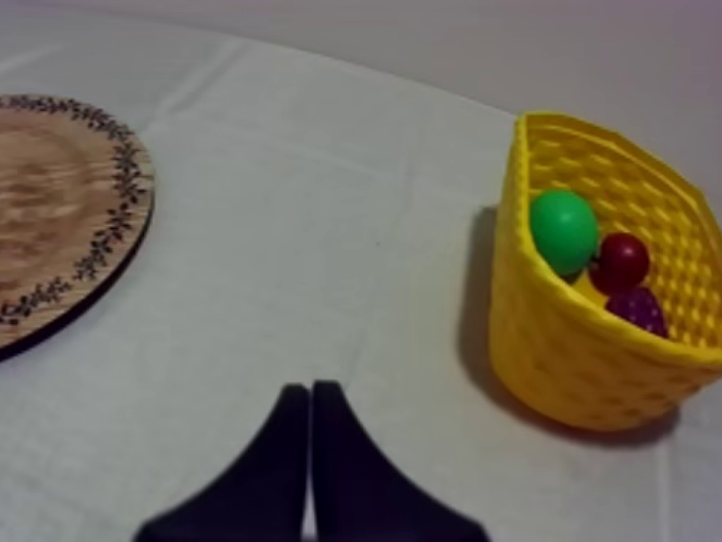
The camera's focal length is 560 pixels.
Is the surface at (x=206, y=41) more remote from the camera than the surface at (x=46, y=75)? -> Yes
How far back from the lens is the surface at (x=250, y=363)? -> 312 millimeters
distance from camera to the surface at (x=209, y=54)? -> 560 millimeters
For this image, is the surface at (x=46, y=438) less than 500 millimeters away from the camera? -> Yes
